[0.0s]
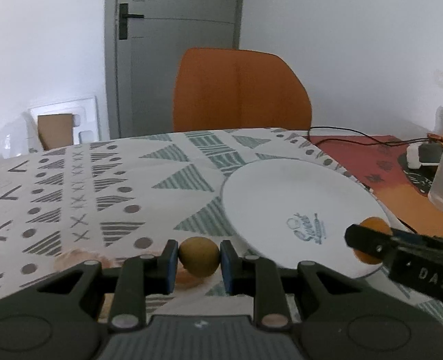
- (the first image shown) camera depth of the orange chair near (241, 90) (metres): 0.796
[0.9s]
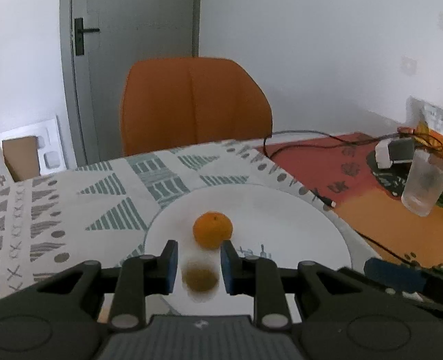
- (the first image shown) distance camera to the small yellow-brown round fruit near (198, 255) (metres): 0.128
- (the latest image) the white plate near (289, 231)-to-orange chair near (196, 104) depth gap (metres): 0.468
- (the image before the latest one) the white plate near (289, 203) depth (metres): 0.325
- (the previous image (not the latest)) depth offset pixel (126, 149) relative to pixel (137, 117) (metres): -1.197
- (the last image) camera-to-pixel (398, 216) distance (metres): 0.369
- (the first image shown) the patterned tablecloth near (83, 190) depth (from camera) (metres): 0.308
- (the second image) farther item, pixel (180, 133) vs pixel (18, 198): pixel (180, 133)
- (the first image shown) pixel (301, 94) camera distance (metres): 0.809
